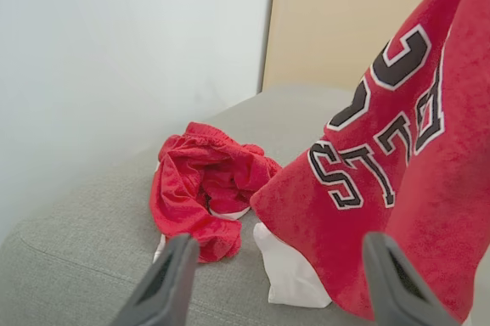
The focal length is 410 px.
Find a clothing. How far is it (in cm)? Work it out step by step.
Location: (214, 171)
Opposite edges: (157, 167), (244, 212)
Size in the image = √((244 − 157)² + (212 − 167)²) = 98 px
Real size ≈ 11.1 cm
Depth = focal length × real size / size in the image = 410 × 11.1 / 98 = 46.4 cm
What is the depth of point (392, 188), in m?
0.296
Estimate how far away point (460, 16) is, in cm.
21.9
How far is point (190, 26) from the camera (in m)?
1.094
